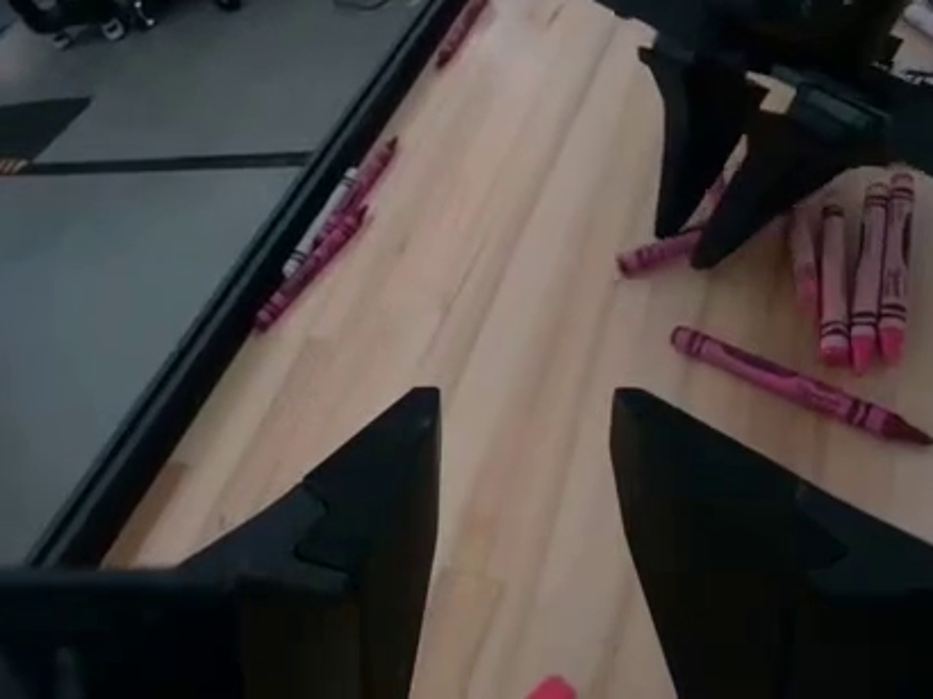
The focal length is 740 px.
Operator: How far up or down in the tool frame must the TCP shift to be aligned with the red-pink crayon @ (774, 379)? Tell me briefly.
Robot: Move 6.0 cm down.
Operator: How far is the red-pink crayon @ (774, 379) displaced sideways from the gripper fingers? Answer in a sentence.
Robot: Taken left-right from the claw, the red-pink crayon @ (774, 379) is located 9.5 cm right.
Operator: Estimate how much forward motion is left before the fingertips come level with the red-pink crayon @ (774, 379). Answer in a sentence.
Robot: The axial distance from the jaws to the red-pink crayon @ (774, 379) is 13.6 cm.
